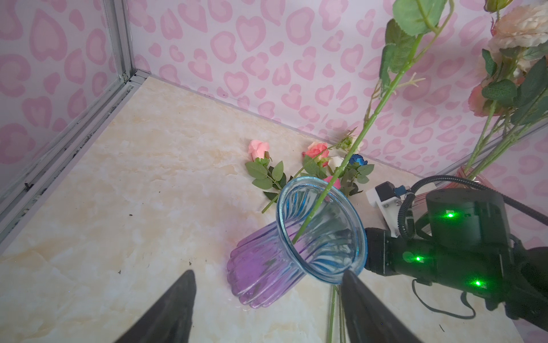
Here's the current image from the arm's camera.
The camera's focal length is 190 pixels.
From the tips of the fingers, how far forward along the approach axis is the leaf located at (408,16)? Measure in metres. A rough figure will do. ~0.12m.
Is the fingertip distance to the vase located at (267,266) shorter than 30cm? Yes.
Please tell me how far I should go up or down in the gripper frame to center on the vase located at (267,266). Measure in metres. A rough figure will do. Down by 0.11m.
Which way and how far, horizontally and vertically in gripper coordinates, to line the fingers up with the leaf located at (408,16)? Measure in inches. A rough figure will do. Right by 4in, up by 5in.
